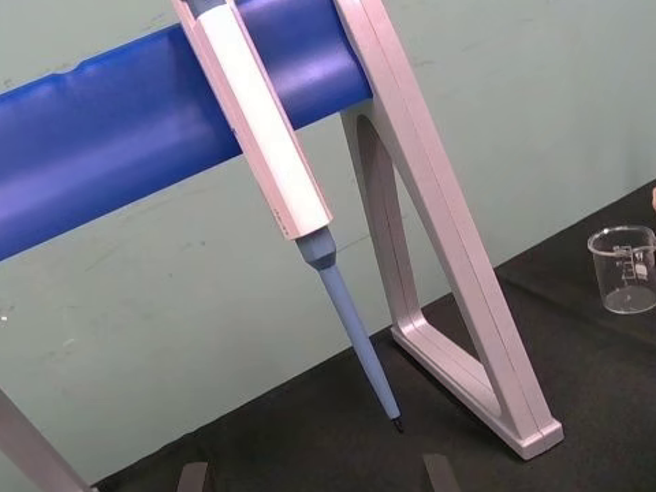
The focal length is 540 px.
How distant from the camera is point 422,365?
1.223 ft

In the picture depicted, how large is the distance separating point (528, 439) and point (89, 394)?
0.561m

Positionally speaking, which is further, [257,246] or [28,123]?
[257,246]

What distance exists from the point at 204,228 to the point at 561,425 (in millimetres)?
479

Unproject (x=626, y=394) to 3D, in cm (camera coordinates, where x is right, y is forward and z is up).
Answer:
(15.6, 28.8, -7.8)

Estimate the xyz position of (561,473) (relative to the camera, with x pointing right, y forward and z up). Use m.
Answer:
(0.111, 0.258, -0.109)

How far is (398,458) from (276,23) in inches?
9.52

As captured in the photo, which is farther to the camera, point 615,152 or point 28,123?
point 615,152

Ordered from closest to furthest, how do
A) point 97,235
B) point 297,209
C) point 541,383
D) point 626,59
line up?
1. point 297,209
2. point 541,383
3. point 97,235
4. point 626,59

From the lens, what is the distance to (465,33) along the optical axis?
72.4 centimetres

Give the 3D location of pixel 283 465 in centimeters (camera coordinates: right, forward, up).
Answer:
(-2.8, 33.8, -14.0)

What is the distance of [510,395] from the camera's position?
266mm

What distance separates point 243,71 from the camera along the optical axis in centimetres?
23.3

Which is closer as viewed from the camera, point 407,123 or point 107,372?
point 407,123

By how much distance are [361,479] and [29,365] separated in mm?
495

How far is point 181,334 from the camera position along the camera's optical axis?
679mm

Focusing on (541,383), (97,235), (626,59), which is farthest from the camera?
(626,59)

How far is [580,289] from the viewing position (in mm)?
384

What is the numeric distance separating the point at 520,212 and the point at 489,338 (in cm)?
59.5

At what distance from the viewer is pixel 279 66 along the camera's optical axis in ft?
0.875

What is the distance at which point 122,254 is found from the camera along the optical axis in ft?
2.075

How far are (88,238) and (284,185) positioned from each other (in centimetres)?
46.4

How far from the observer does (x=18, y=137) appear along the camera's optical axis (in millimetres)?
249
